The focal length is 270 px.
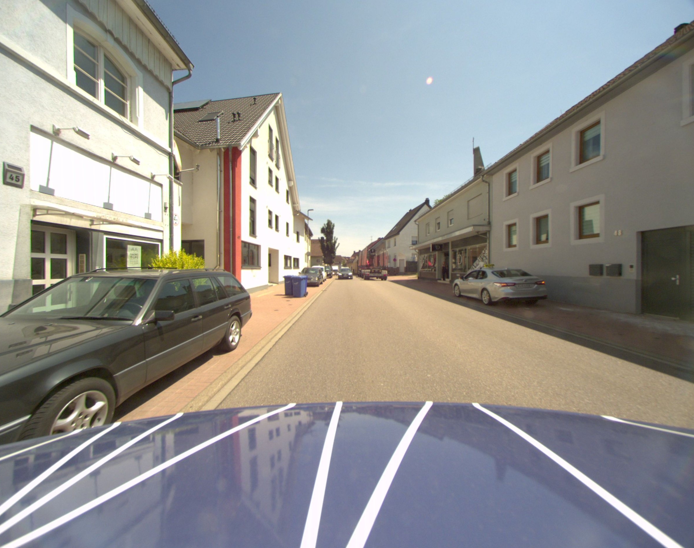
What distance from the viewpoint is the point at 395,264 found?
156 ft

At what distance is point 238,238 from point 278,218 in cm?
773

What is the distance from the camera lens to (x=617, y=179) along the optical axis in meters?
8.35

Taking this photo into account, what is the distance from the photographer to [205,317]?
3.97 metres

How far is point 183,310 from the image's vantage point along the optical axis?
11.7 feet

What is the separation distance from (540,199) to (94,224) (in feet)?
49.3

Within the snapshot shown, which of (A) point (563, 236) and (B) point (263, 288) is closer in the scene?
(A) point (563, 236)

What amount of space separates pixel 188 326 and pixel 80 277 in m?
3.80

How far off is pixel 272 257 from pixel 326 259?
2603 centimetres

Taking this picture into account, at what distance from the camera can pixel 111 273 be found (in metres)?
6.46

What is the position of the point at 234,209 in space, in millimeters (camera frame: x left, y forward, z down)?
(5431, 12580, -3121)

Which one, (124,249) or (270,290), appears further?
(270,290)

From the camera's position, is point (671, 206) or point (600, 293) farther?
point (600, 293)

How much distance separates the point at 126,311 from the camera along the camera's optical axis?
3722 mm

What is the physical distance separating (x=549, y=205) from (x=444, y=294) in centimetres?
658

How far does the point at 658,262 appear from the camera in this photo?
7.43 meters

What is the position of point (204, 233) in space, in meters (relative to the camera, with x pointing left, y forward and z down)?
(7.01, 12.83, -2.01)

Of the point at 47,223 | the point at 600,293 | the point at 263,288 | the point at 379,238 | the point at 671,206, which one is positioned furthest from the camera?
the point at 379,238

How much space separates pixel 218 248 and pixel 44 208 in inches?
320

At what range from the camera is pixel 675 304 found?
707 cm

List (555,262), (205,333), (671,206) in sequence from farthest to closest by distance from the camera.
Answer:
1. (555,262)
2. (671,206)
3. (205,333)

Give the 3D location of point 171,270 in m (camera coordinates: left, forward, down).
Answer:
(4.77, 7.08, -0.09)

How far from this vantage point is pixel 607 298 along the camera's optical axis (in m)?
8.74
